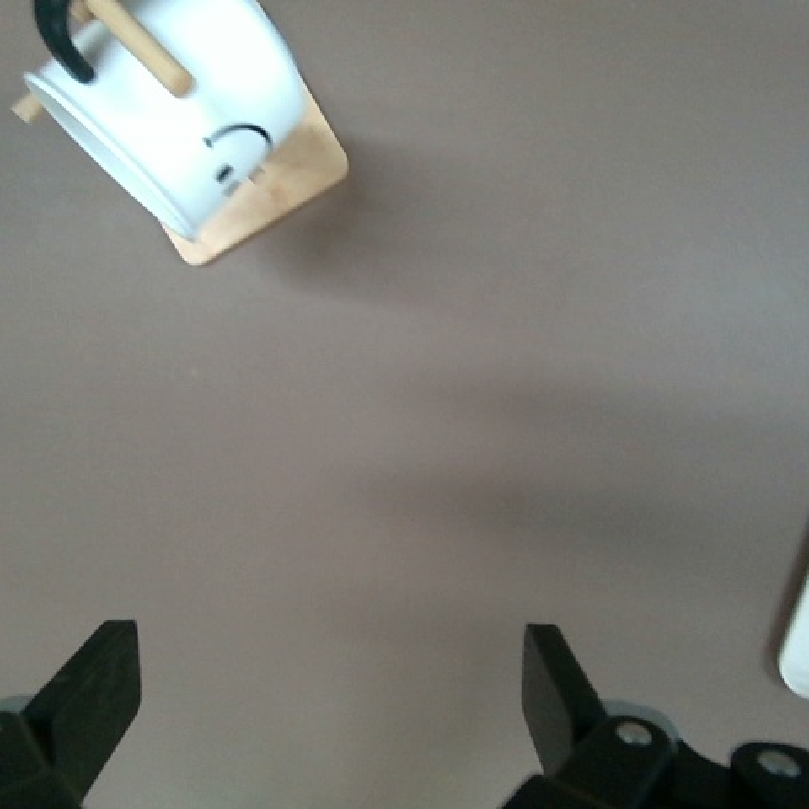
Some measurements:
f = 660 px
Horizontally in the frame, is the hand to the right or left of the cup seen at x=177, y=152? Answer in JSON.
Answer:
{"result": "right"}
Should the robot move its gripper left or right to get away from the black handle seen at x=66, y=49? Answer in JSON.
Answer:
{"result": "right"}
